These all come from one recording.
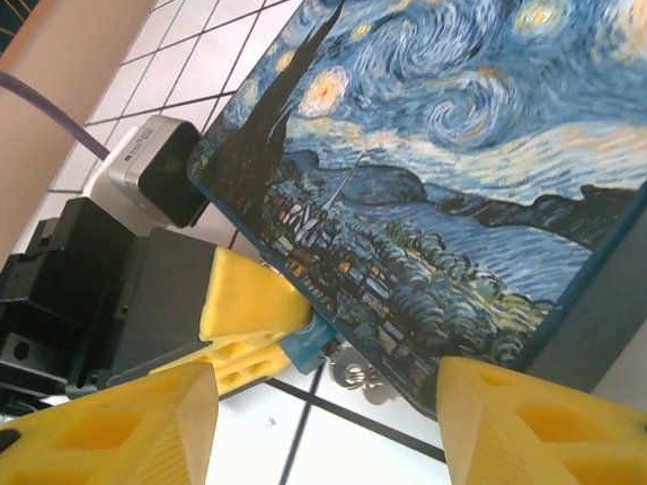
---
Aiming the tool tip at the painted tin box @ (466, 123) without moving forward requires 4 cm right and 4 cm up.
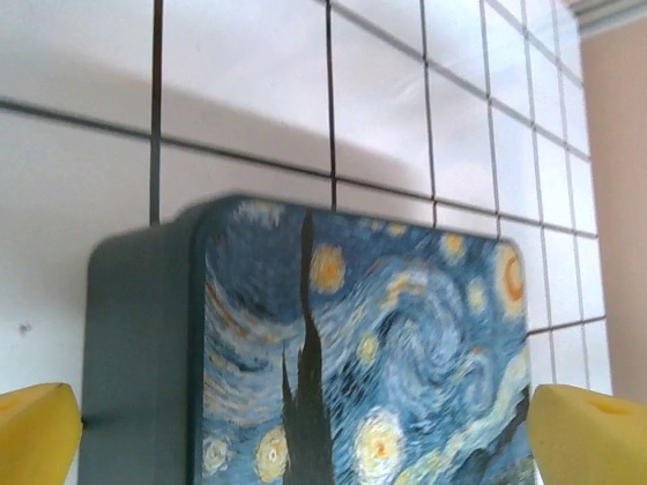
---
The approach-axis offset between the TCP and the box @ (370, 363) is 3 cm.
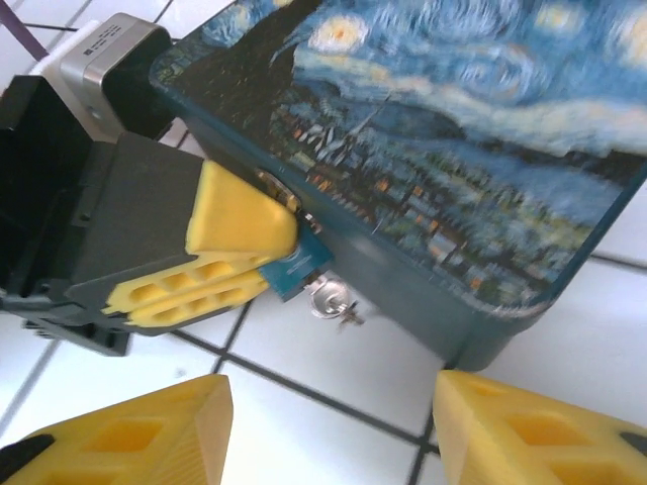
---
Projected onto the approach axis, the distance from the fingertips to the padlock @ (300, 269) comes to 5 cm.
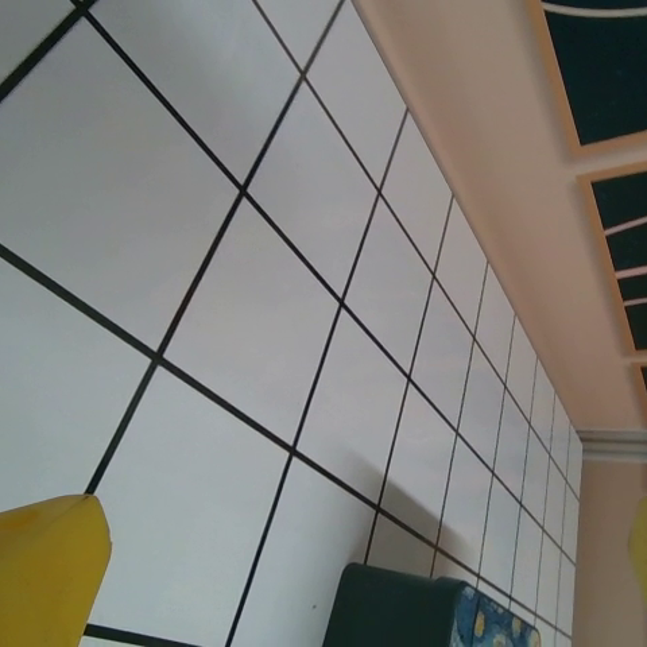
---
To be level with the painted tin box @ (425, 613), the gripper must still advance 12 cm.
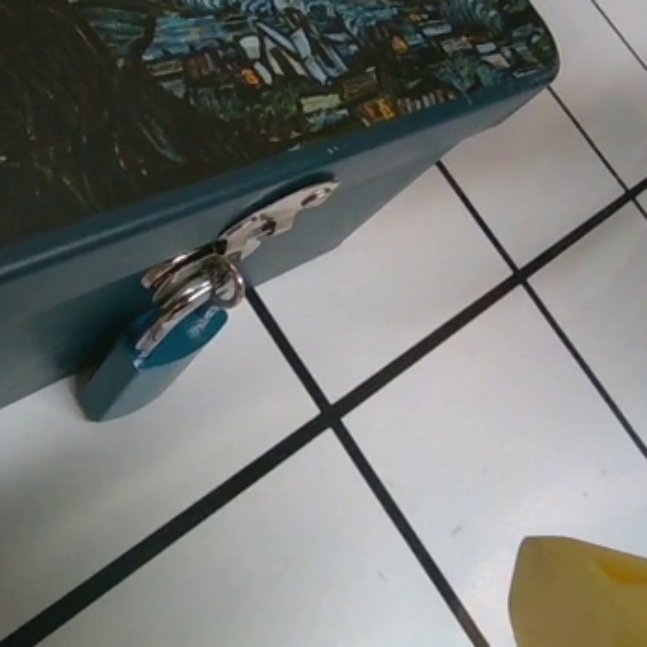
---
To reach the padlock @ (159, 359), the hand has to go left.
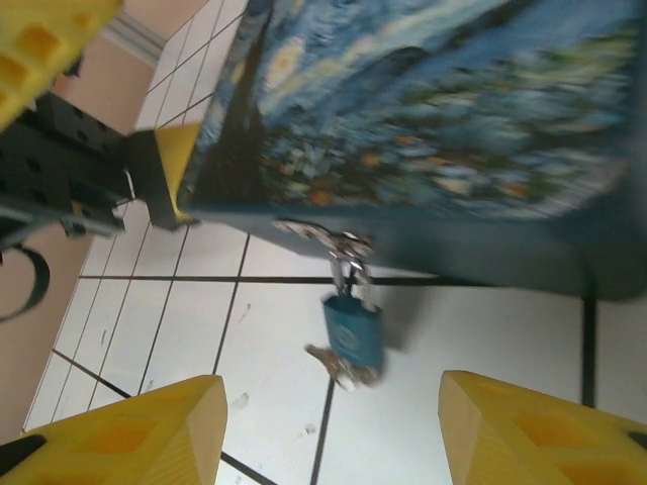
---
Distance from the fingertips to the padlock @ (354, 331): 5 cm.
